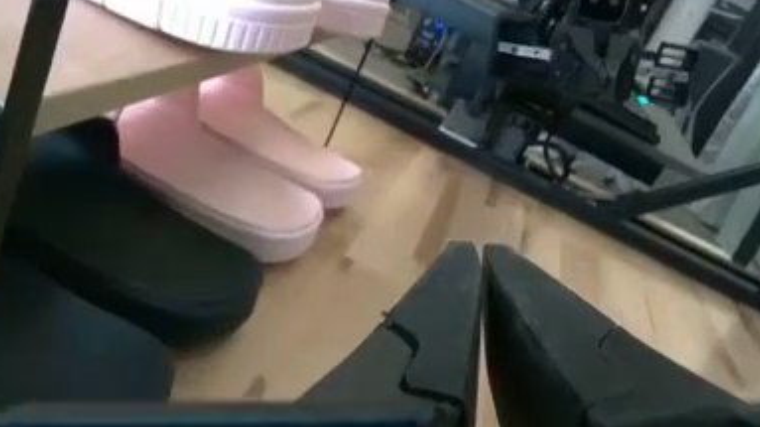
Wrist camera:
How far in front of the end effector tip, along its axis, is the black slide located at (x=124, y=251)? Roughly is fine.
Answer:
19 cm
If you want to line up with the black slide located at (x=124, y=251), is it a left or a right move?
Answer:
left
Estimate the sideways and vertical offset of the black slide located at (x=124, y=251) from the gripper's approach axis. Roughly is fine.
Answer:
left: 16 cm; down: 10 cm
